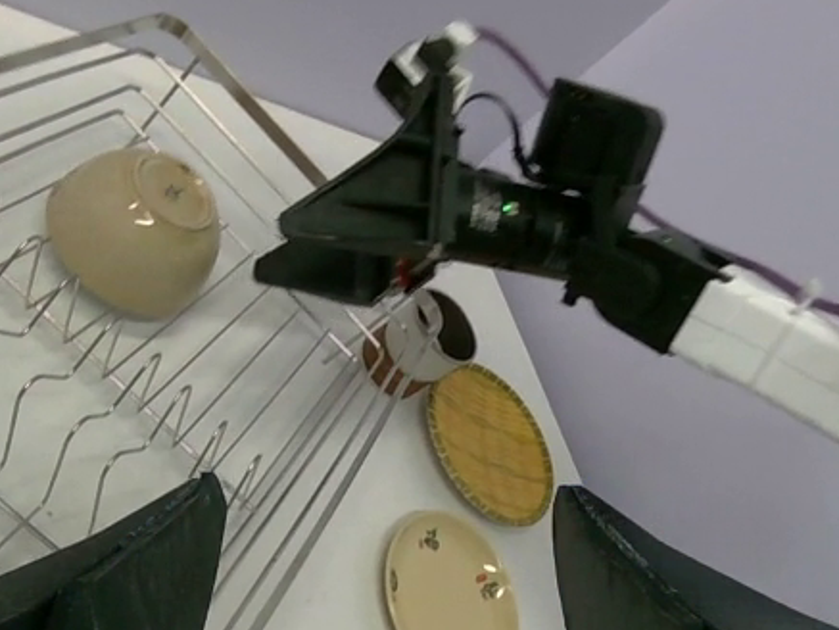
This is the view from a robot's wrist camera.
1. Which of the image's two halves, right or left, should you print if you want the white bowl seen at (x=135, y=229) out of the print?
Right.
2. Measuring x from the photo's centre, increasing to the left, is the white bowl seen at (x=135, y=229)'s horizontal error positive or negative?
Positive.
